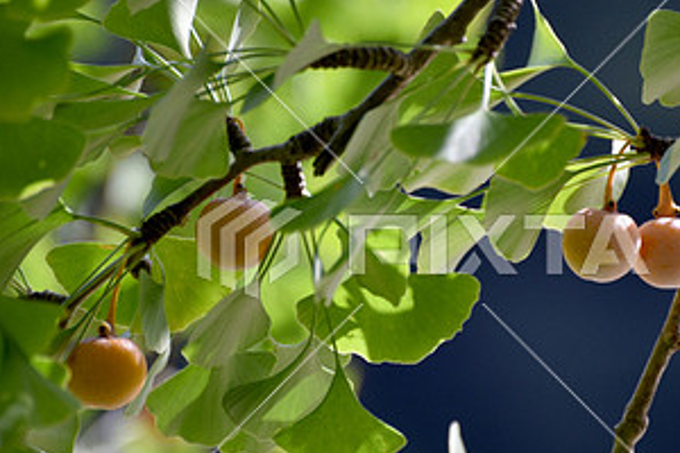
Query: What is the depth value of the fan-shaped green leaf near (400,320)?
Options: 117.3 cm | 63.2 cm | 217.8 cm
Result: 63.2 cm
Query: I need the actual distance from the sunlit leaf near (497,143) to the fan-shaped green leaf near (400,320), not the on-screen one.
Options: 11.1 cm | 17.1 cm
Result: 17.1 cm
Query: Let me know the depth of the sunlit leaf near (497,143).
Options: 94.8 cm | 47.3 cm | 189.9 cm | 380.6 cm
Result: 47.3 cm
